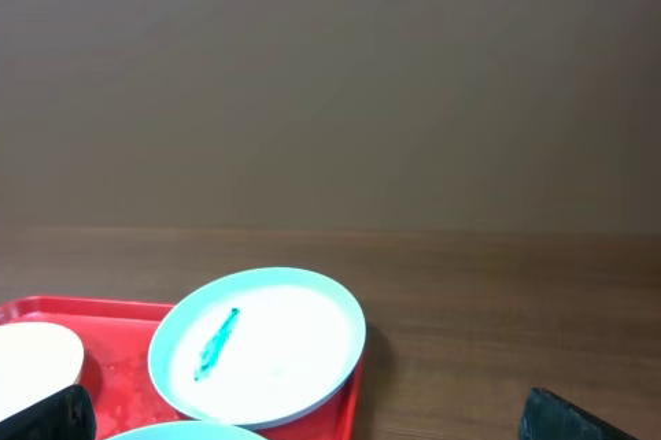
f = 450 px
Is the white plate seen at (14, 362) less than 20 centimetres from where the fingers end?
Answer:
No.
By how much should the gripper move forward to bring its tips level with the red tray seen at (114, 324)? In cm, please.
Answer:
31.0 centimetres.
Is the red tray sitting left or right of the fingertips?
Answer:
Left.
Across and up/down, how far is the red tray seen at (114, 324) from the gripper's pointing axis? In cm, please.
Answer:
Left: 20.2 centimetres / down: 19.4 centimetres.
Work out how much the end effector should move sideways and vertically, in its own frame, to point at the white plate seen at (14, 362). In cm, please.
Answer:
Left: 27.1 centimetres / down: 19.6 centimetres.
